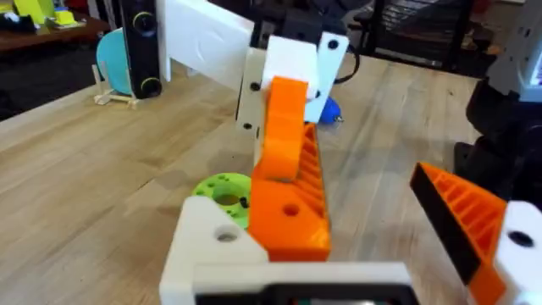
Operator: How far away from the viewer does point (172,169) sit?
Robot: 44.0 centimeters.
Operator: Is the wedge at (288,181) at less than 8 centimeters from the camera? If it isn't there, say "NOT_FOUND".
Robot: No.
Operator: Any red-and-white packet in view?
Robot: No.
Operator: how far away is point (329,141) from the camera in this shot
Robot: 52.3 centimeters.
